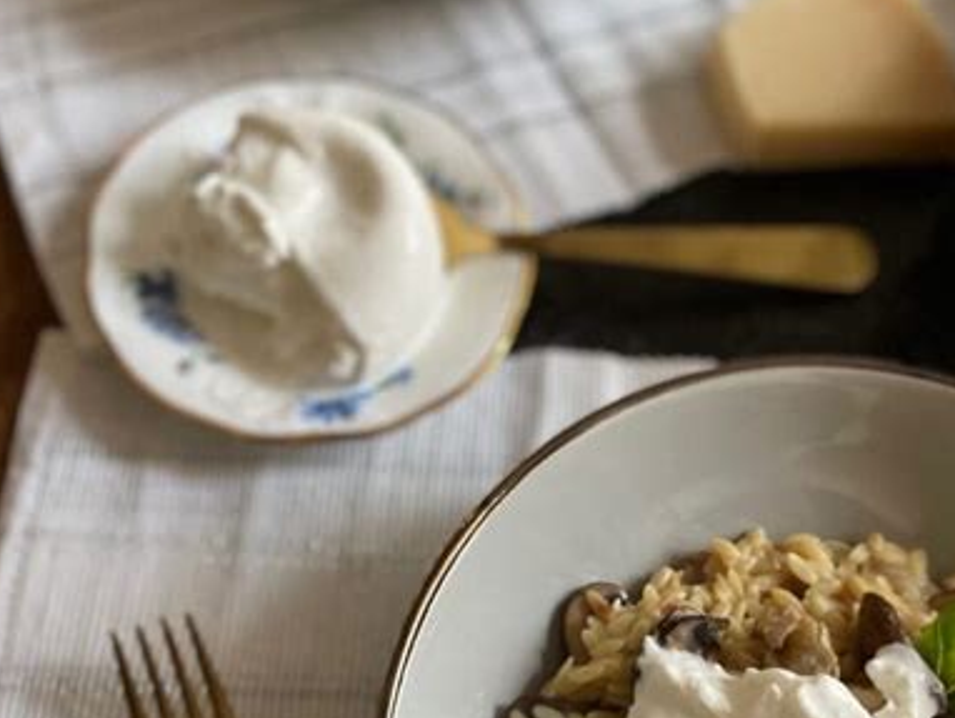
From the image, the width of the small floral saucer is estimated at 0.135 m.
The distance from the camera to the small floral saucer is 0.687 m.
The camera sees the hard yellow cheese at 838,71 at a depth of 0.757 m.
